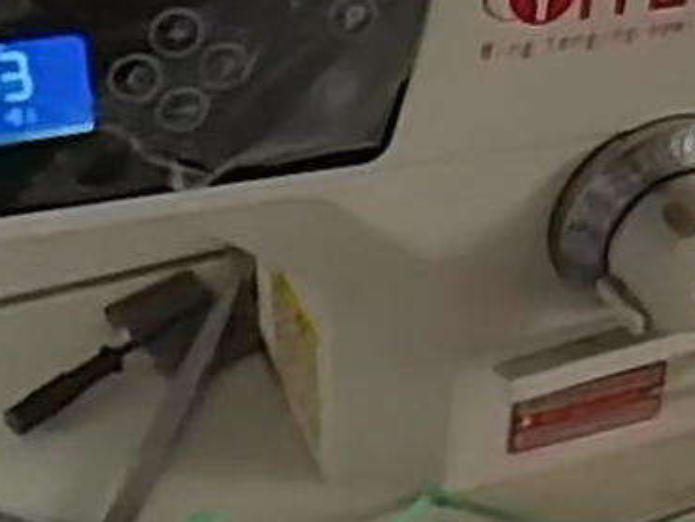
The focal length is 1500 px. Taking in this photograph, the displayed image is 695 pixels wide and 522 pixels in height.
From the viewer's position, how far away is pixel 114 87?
1.142 ft

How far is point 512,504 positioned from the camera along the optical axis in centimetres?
47.4

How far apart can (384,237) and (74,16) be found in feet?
0.391

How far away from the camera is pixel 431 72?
37.6 centimetres

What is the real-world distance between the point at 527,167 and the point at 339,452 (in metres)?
0.118

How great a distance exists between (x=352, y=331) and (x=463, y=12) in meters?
0.113

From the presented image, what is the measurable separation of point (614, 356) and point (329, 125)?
121 mm

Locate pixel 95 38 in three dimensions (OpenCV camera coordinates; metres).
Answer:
(-0.054, -0.047, 0.340)

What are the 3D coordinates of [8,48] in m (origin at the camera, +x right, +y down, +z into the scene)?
(-0.072, -0.045, 0.340)

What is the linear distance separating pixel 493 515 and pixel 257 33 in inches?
7.52

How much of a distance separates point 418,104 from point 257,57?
0.046 meters

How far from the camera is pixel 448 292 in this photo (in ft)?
1.425

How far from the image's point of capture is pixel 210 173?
14.38 inches

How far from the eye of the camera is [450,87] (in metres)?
0.380

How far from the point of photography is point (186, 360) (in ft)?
1.704

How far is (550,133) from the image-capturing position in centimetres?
40.4

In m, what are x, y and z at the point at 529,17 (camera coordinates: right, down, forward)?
(0.046, -0.060, 0.376)

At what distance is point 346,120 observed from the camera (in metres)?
0.371
